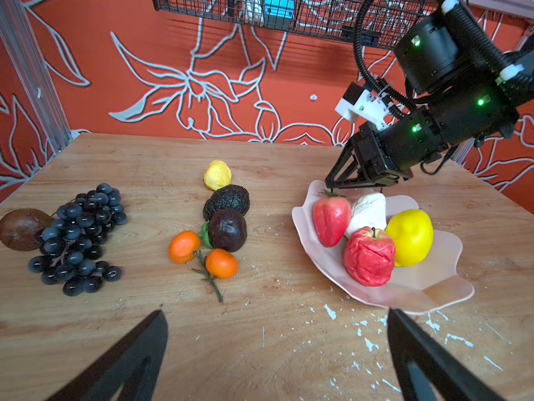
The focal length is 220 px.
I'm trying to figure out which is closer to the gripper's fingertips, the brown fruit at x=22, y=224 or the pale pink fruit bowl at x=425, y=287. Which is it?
pale pink fruit bowl

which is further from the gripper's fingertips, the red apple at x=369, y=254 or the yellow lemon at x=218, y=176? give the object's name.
yellow lemon

